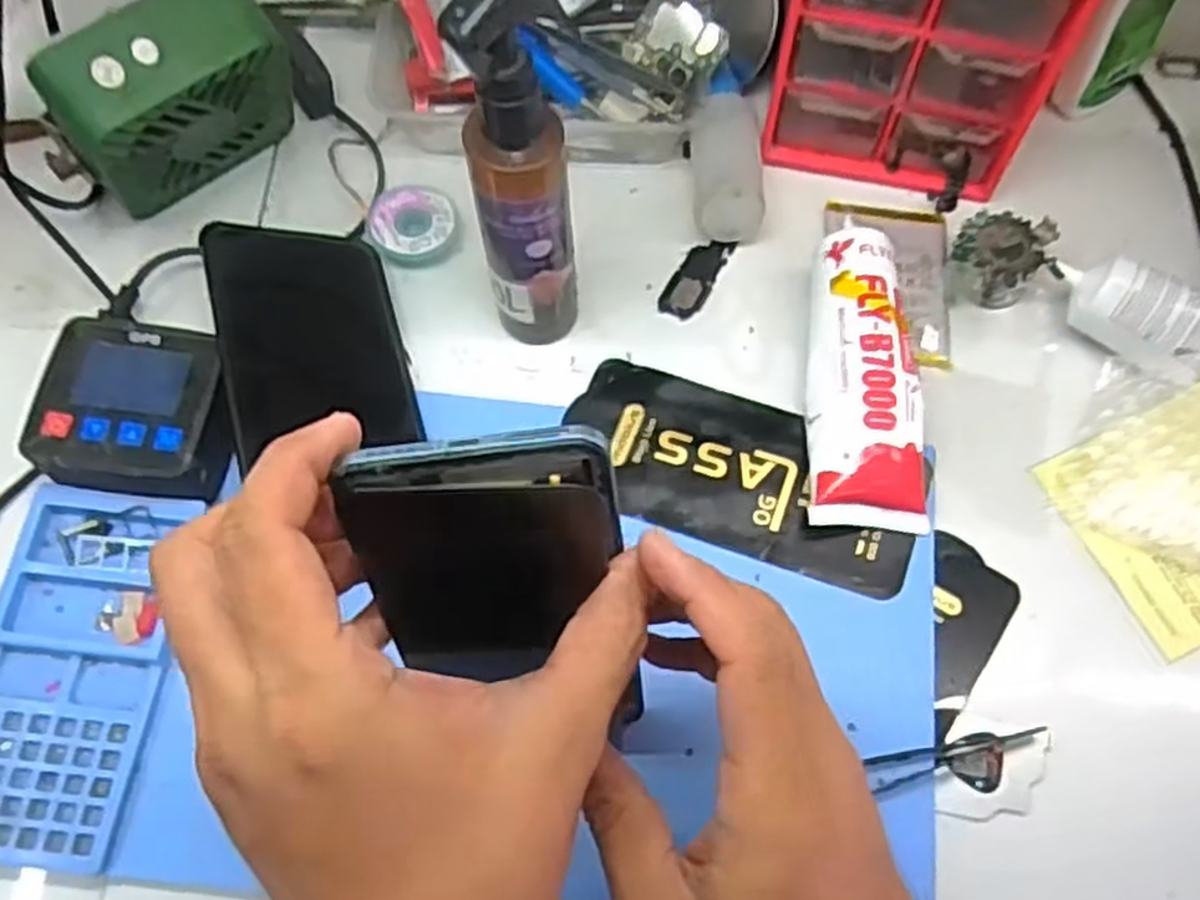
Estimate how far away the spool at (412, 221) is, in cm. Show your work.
Endpoints: (366, 226), (459, 226)
Real size ≈ 4.7 cm
Apparent size = 459 − 366 = 93 px
Focal length ≈ 900 px
Depth = focal length × real size ÷ apparent size = 900 × 4.7 ÷ 93 = 45.5 cm
